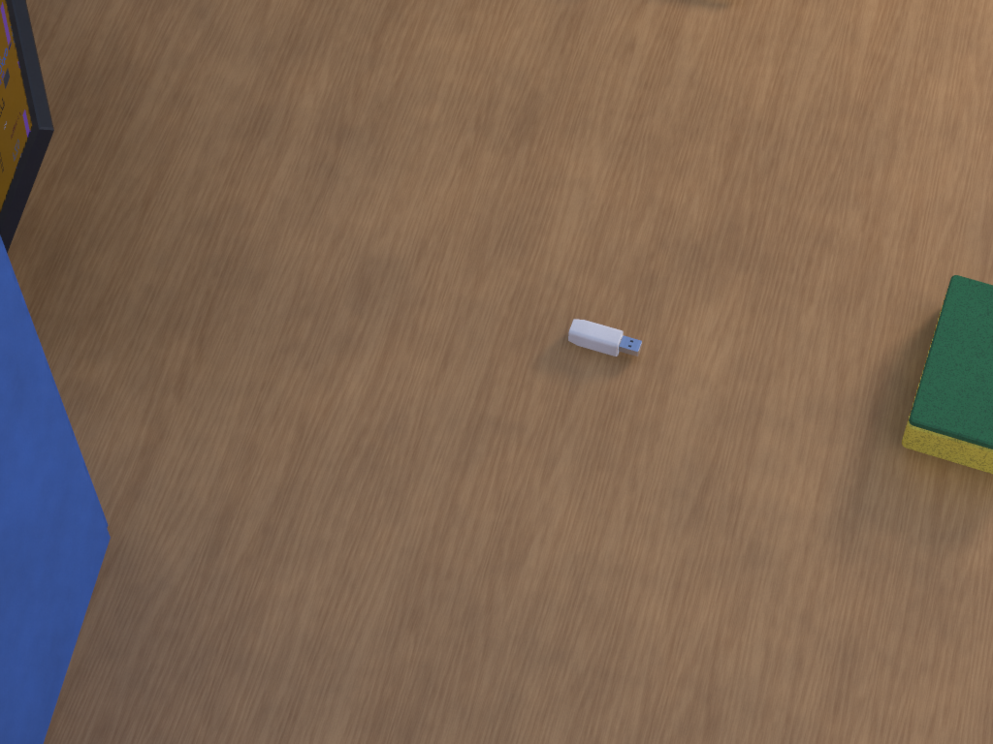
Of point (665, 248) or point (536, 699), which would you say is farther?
point (665, 248)

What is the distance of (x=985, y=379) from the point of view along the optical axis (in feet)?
3.80

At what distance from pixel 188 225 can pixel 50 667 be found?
309 millimetres

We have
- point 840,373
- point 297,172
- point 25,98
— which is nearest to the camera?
point 25,98

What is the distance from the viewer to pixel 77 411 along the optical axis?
1190mm

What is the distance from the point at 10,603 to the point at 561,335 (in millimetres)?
377

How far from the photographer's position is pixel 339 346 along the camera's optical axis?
47.70 inches

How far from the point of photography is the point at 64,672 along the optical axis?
1101mm

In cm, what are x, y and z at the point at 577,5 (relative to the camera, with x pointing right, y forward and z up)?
(5.3, 134.8, 24.1)

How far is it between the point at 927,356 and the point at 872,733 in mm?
229

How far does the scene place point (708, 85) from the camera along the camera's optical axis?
131.2 cm

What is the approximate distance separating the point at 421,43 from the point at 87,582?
0.43 m

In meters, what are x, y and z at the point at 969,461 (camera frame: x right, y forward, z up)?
(0.267, 1.159, -0.051)

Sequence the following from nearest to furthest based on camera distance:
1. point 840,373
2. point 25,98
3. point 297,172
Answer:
point 25,98, point 840,373, point 297,172

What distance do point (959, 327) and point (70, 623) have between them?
52.5 cm

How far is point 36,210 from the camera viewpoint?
1265 millimetres

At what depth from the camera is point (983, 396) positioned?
115.3 centimetres

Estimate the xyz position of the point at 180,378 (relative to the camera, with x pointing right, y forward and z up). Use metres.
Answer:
(-0.185, 1.201, -0.004)

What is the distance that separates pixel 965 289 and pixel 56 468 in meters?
0.53

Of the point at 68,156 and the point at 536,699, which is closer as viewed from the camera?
the point at 536,699

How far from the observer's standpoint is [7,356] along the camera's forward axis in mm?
934

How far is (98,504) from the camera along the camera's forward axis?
112.6 centimetres

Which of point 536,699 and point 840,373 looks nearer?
point 536,699
